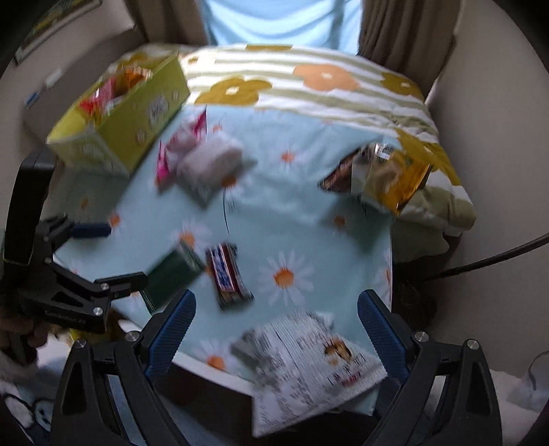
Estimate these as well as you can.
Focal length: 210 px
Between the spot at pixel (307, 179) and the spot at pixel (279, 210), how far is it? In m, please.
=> 0.064 metres
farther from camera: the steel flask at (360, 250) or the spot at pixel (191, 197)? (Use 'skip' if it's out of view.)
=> skip
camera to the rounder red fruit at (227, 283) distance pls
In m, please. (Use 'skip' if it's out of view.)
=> skip
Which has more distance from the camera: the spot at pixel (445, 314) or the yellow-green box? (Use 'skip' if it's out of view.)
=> the spot at pixel (445, 314)
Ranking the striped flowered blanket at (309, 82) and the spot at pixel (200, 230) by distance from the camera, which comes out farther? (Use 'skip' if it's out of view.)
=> the striped flowered blanket at (309, 82)
